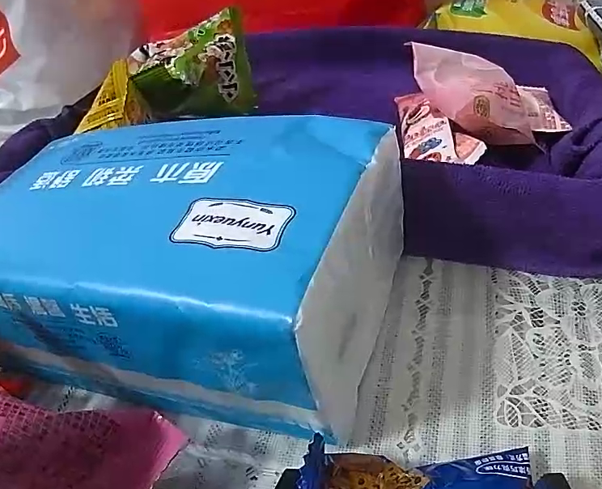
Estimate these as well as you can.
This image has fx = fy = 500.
Q: What's the spatial distance between point (x=192, y=305) and point (x=304, y=206)?
A. 0.034 meters B. 0.019 meters
A: A
Q: What is the Euclidean distance between point (x=120, y=468) and point (x=275, y=69)?
A. 0.084 meters B. 0.043 meters C. 0.319 meters D. 0.164 meters
A: C
Q: how far away is point (x=120, y=468) from the camera in this shot
A. 0.050 meters B. 0.073 meters C. 0.106 meters D. 0.034 meters
A: C
Q: Any idea how far point (x=180, y=207) is from point (x=29, y=109)?
A. 0.409 meters B. 0.727 meters
A: A
Q: If I'm looking through this camera, how far away is point (x=192, y=305)?
A. 0.206 meters B. 0.101 meters
A: B
Q: What's the range from the camera to point (x=244, y=159)?
A. 0.217 meters B. 0.134 meters C. 0.083 meters
A: B
Q: Guess how far point (x=29, y=109) is from the lens.
A. 0.096 meters B. 0.900 meters C. 0.202 meters D. 0.426 meters
A: D
